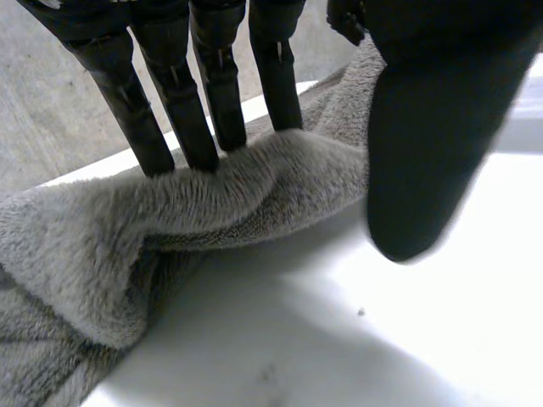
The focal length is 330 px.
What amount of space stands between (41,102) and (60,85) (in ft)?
0.15

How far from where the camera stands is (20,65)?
22.62 inches

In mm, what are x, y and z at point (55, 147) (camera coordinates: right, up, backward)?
(-412, 113, -628)

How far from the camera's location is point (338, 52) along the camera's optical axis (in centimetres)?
107.9

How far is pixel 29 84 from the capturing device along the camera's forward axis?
58.6 cm

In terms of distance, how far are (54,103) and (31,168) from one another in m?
0.13

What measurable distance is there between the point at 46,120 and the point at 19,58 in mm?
108

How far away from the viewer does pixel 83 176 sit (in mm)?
618

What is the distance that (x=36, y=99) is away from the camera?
1.958ft

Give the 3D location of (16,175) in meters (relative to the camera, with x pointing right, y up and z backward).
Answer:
(-0.463, 0.057, -0.597)

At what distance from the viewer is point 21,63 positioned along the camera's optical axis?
0.57 m

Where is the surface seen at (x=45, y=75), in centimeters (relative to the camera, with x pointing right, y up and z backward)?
(-41.2, 23.9, -59.9)

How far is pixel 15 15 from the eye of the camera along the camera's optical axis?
21.99 inches

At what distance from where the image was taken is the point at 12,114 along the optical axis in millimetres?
579

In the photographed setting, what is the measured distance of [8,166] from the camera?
1.926ft

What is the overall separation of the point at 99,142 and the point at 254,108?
35.0 centimetres
